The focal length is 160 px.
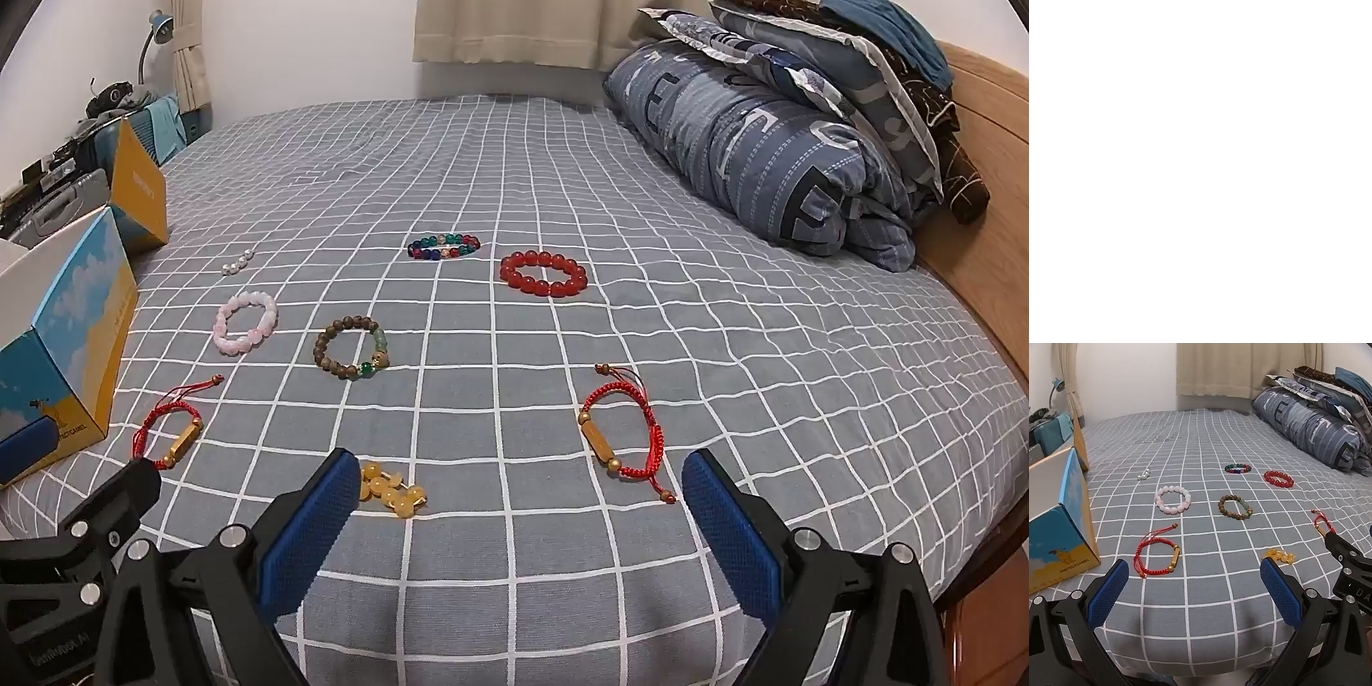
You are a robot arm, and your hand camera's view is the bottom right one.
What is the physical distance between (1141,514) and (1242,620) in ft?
0.751

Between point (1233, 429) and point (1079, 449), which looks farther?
point (1233, 429)

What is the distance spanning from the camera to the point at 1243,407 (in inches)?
41.91

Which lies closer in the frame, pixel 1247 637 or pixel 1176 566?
pixel 1247 637

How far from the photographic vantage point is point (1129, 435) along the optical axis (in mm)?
761

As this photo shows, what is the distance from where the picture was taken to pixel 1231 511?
11.11 inches

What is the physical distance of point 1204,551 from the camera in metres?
0.219

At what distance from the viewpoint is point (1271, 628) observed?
134 mm

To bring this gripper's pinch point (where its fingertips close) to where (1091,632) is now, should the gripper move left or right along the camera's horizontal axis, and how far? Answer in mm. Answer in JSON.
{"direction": "left", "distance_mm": 37}

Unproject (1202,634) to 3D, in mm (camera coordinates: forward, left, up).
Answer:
(134, -3, -123)

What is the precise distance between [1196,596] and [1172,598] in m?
0.027

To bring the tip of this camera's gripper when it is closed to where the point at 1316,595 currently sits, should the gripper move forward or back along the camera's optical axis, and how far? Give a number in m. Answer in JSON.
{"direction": "back", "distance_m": 0.069}

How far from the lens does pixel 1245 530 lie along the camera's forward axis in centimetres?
25.1

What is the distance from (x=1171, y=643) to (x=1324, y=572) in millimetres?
225

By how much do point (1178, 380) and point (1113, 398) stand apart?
0.542 m

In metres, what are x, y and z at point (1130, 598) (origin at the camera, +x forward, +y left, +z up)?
(0.157, 0.080, -0.098)

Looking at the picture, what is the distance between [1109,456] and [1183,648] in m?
0.634

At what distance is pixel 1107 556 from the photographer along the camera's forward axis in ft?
0.682

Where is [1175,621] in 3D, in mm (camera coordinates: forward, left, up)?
(143, 26, -113)

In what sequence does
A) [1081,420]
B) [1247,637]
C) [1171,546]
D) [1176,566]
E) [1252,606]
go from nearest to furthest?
[1247,637]
[1252,606]
[1176,566]
[1171,546]
[1081,420]

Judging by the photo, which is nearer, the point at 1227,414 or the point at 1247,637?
the point at 1247,637

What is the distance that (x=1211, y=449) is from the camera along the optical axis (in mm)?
555

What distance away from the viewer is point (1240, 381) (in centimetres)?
81.0

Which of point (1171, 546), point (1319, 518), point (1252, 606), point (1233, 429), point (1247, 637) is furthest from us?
point (1233, 429)

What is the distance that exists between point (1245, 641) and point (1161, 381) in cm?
139.3

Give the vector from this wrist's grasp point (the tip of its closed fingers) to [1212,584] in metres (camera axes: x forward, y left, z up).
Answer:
(0.047, -0.020, -0.045)

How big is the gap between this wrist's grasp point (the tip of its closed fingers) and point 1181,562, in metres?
0.080
